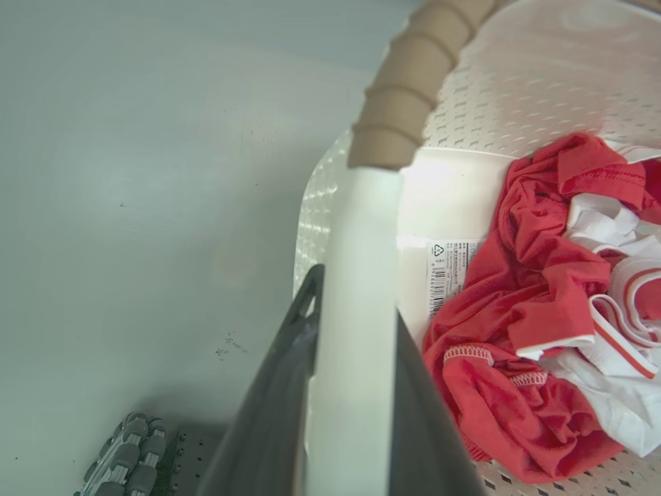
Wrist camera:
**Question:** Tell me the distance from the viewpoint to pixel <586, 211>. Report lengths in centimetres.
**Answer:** Somewhere near 19.9 centimeters.

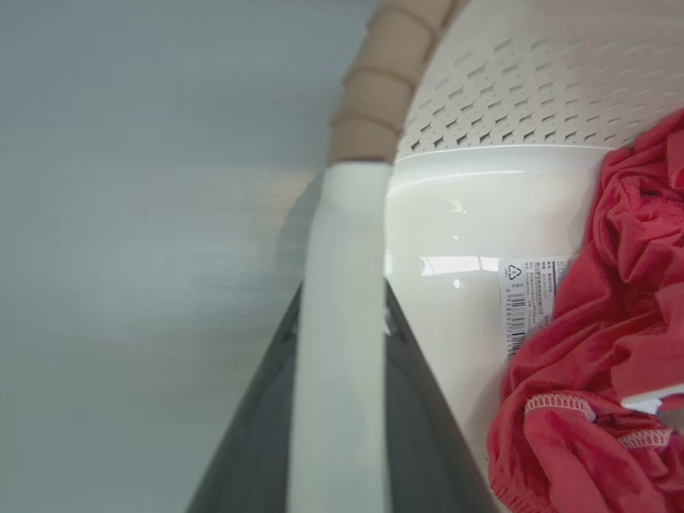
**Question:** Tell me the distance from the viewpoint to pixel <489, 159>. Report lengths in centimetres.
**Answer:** Somewhere near 20.7 centimeters.

